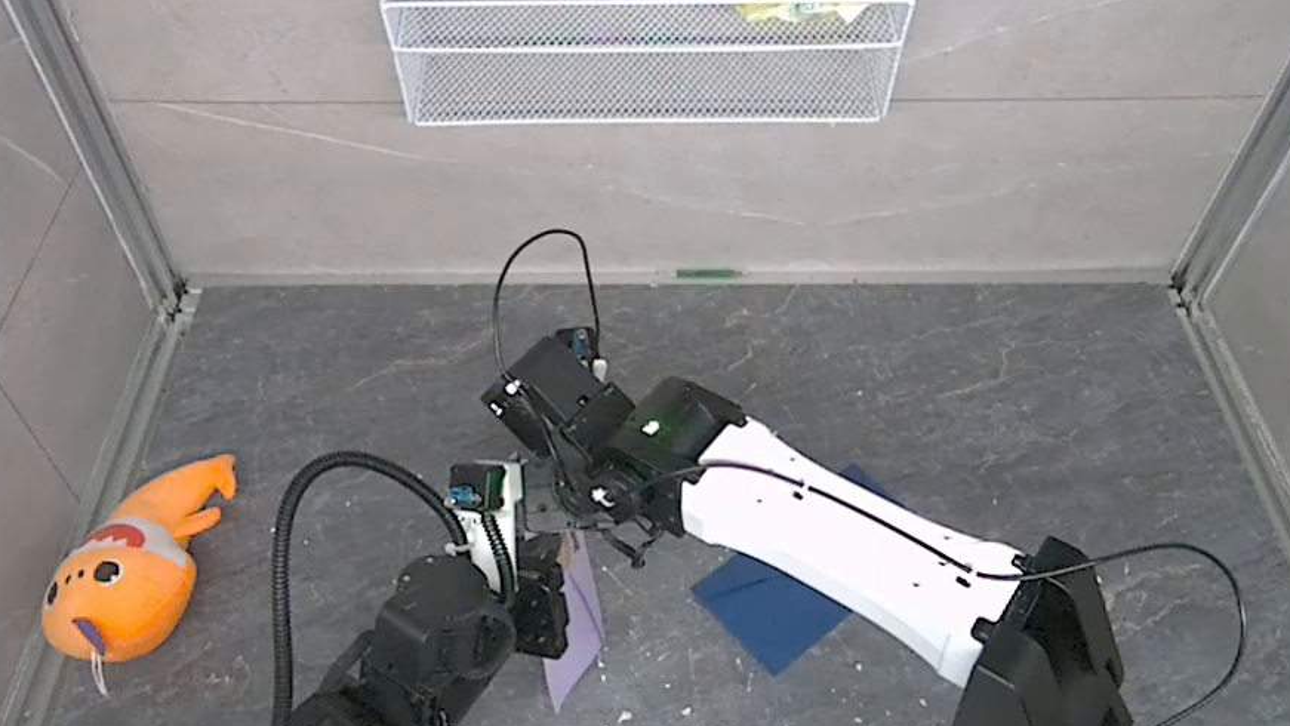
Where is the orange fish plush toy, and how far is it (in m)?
(119, 593), 0.883 m
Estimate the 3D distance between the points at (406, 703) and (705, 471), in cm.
23.2
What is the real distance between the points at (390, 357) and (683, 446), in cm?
61.8
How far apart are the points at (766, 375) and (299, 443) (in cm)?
48.9
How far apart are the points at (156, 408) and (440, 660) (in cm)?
63.9
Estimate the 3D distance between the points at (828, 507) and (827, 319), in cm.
64.5
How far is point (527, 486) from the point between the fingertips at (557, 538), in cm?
9.0
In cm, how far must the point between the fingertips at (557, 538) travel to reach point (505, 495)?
12.1
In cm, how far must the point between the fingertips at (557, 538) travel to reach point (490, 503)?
13.5
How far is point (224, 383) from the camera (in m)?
1.149
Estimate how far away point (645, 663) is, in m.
0.940
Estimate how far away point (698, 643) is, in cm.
95.0
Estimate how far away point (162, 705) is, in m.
0.919
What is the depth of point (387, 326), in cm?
119.6
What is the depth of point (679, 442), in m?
0.620
